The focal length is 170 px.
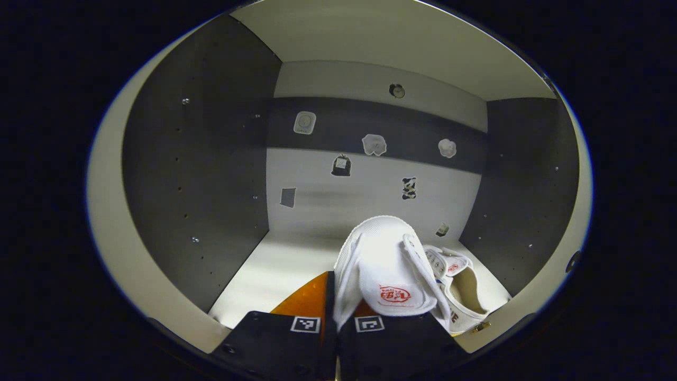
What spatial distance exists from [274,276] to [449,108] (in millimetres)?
478

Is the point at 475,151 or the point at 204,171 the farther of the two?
the point at 475,151

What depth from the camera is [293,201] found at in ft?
1.120

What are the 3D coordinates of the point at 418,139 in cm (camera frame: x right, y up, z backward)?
(15.7, 12.0, -28.4)

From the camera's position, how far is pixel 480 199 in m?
0.300

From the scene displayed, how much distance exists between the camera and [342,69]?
0.226 meters

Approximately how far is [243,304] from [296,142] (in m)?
0.312

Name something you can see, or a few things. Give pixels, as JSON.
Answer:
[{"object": "white shoe", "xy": [386, 275]}]

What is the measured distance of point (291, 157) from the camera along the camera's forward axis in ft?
1.003

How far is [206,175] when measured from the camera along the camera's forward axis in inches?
5.52

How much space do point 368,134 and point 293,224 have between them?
0.854 feet

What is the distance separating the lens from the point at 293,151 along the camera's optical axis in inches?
11.83

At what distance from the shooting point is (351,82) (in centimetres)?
24.1

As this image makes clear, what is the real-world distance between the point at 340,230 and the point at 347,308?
0.283m

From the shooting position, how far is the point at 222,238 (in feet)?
0.588

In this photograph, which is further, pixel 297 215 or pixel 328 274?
pixel 297 215

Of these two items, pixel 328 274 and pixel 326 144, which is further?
pixel 326 144

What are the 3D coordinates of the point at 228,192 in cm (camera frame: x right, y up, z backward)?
(-14.4, 0.3, -19.0)
